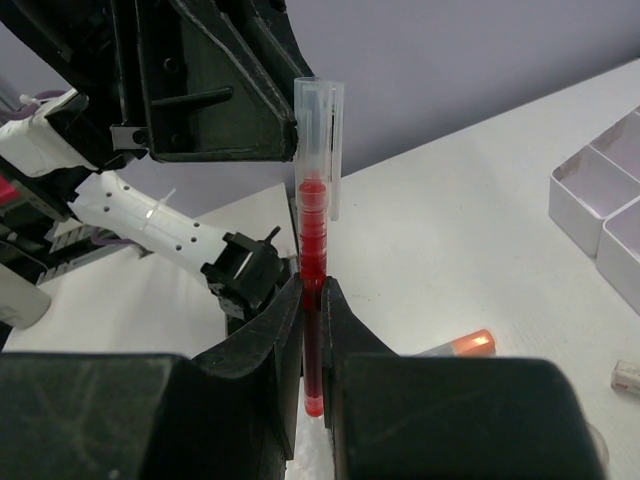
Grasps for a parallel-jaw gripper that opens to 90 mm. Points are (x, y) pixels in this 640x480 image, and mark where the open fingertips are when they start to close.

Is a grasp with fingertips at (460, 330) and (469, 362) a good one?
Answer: Yes

